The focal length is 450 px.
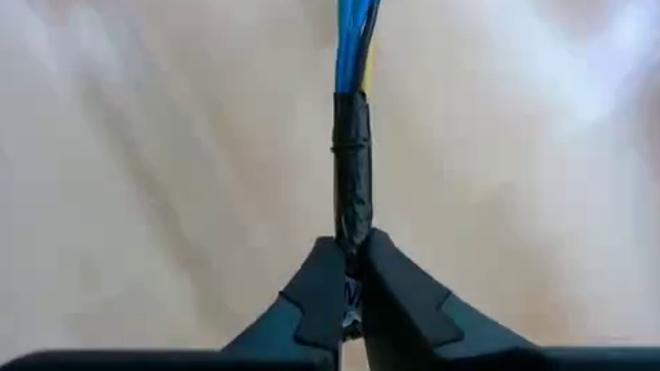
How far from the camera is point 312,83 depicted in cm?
22.1

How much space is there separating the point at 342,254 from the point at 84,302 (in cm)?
15.2

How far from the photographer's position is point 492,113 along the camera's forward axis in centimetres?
22.5

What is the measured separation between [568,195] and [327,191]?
0.385 feet

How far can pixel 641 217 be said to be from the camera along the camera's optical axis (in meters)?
0.219

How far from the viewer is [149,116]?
212 millimetres

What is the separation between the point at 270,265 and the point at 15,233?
0.114 meters

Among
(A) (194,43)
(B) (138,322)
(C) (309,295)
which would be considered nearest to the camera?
(C) (309,295)

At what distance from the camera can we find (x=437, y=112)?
0.223 meters

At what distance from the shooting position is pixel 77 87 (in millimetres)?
212

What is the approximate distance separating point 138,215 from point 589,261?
210 millimetres

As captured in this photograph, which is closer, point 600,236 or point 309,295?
point 309,295

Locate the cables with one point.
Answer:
[352,219]

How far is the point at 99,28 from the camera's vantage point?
0.220 m

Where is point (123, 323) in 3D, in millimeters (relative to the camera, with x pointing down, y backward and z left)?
(59, -191, 89)

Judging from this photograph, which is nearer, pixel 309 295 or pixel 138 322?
pixel 309 295

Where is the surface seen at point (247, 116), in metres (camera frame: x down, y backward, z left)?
(-0.033, -0.215, 0.040)

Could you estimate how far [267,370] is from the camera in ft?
0.113
